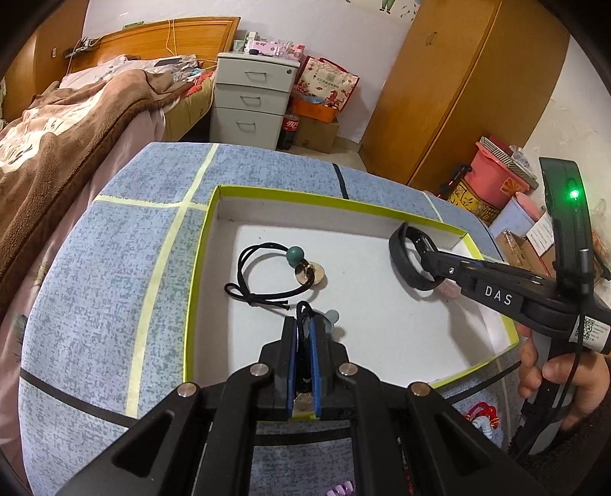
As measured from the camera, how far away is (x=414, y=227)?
20.5cm

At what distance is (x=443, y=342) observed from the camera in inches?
6.41

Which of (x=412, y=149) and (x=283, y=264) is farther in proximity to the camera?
(x=412, y=149)

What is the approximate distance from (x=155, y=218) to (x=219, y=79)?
1.102 metres

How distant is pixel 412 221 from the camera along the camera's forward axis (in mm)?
213

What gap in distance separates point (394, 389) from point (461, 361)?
146 mm

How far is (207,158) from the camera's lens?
0.754ft

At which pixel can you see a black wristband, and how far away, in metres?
(405, 263), 0.176 metres

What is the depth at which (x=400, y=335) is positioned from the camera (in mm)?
157

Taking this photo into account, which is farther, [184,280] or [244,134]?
[244,134]

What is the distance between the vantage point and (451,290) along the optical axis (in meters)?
0.200

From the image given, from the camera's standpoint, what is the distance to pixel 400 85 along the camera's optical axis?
1000 millimetres

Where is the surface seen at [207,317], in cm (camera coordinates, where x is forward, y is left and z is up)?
(12.6, 5.4, -3.2)

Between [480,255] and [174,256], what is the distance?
30.1 centimetres

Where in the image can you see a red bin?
(500, 172)

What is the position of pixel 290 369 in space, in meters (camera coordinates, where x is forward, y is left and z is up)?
(0.073, 0.004, -0.036)

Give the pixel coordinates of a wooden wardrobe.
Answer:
[458, 88]

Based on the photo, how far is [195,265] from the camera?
0.373ft

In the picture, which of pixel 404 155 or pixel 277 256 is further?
pixel 404 155

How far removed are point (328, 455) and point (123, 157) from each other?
608 mm

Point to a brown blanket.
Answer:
(57,126)

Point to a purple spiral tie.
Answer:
(342,488)
